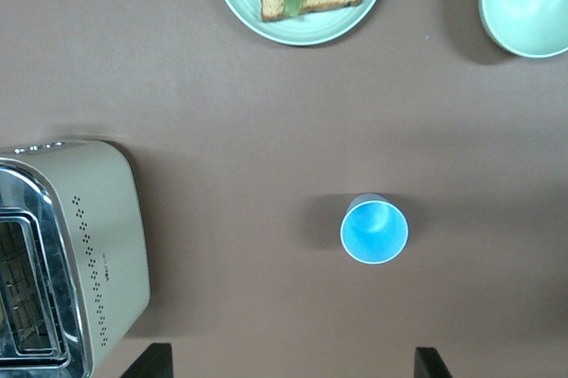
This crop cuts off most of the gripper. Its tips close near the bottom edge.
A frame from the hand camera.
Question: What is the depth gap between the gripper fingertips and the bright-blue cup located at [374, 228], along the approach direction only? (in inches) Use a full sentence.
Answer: The bright-blue cup located at [374, 228] lies ahead of the gripper tips, along the gripper axis, by 15.5 in.

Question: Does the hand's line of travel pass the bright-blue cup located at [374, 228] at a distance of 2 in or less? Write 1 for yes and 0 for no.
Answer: 0

